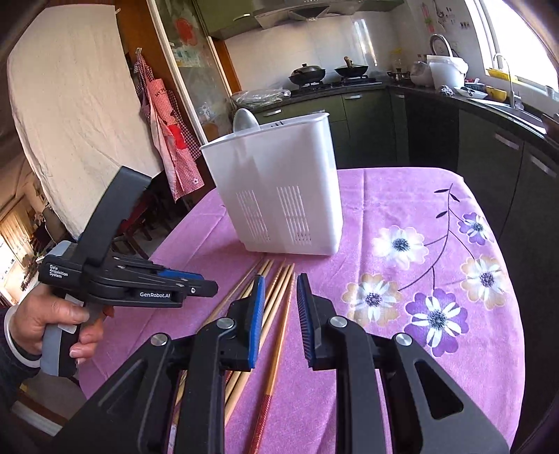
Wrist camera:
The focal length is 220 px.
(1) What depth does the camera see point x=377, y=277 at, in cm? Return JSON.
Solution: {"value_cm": 21.3}
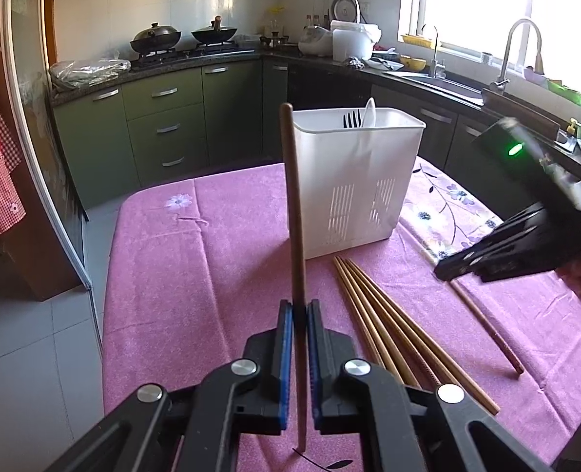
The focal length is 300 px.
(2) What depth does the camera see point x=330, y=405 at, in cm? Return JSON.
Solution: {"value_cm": 6.7}
